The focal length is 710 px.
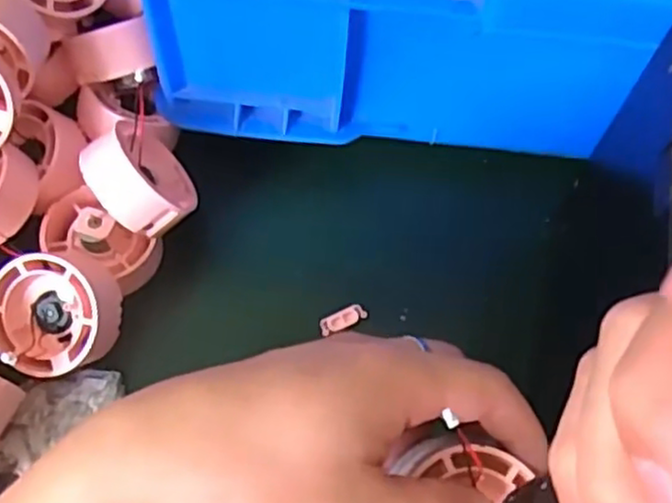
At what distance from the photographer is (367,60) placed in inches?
13.22

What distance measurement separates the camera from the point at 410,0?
298mm

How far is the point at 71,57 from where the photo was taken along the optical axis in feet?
1.165

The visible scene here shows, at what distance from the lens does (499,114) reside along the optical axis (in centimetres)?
35.3

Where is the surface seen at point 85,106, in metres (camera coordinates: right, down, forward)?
(-0.129, -0.075, 0.366)

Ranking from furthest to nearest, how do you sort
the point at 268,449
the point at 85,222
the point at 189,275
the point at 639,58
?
1. the point at 189,275
2. the point at 85,222
3. the point at 639,58
4. the point at 268,449

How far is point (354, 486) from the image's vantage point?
0.202 meters

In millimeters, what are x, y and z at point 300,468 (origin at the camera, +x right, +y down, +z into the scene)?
(-10, 60, 195)

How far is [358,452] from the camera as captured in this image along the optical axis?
0.667 ft

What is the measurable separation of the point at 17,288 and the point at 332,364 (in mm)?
181

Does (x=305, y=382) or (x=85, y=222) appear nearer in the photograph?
(x=305, y=382)

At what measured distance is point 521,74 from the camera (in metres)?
0.326

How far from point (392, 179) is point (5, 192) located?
0.660 ft

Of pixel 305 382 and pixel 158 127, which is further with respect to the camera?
pixel 158 127

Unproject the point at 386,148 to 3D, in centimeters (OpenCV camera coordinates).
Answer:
(2.8, -5.8, 39.9)

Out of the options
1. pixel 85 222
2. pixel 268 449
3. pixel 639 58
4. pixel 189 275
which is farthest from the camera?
pixel 189 275

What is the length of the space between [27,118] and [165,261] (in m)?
0.101

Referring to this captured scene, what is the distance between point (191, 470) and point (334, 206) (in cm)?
22.5

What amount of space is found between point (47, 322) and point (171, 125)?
11.6 cm

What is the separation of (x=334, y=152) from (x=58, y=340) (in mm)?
172

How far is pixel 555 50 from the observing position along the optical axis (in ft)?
1.004

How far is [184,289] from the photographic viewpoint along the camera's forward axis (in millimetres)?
375

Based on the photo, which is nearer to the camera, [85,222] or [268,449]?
[268,449]
